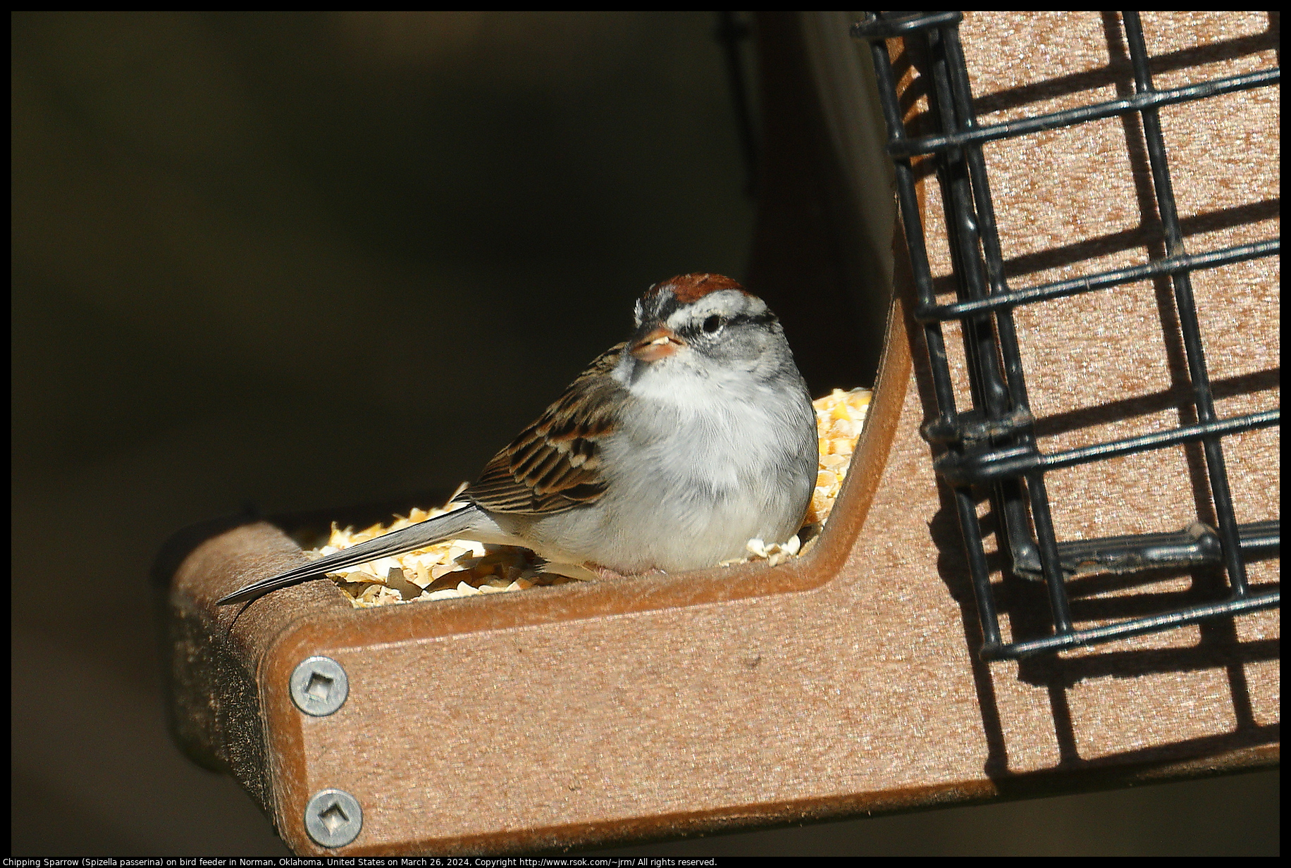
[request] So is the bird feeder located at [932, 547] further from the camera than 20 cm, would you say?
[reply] Yes.
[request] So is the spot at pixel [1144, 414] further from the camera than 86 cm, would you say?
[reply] No.
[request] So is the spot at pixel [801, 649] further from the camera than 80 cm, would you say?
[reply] No.
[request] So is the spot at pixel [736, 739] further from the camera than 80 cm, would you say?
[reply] No.
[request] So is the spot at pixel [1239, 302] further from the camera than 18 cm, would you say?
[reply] Yes.
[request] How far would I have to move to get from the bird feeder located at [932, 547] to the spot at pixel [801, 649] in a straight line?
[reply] 0.031 m.
